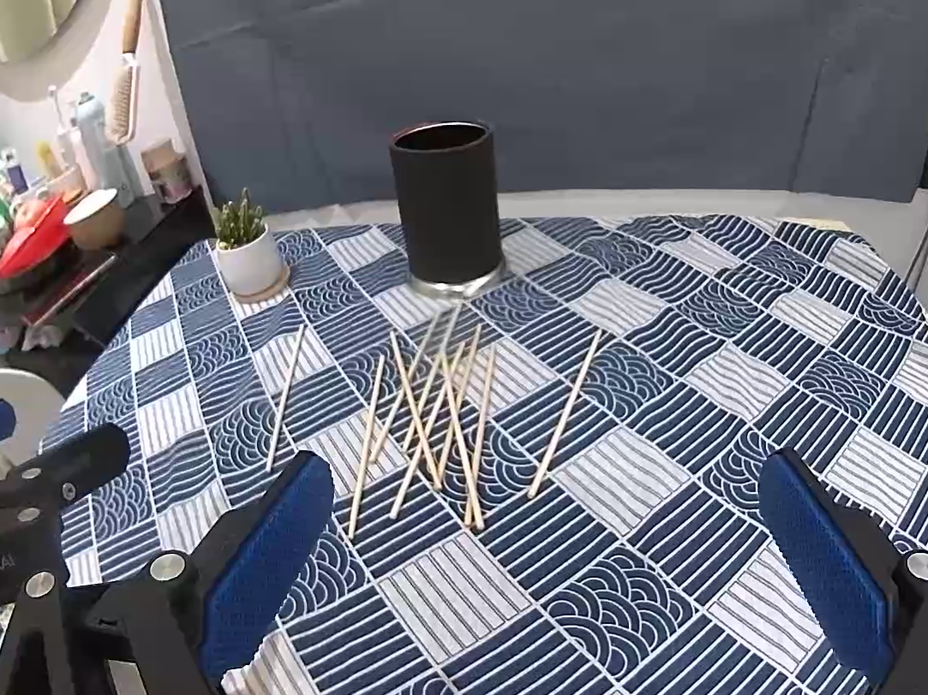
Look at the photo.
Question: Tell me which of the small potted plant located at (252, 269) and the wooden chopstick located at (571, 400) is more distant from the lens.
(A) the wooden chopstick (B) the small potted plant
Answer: (B)

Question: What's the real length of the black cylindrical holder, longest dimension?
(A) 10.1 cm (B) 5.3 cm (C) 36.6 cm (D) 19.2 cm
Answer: (D)

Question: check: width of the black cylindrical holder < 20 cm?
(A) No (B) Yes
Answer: (B)

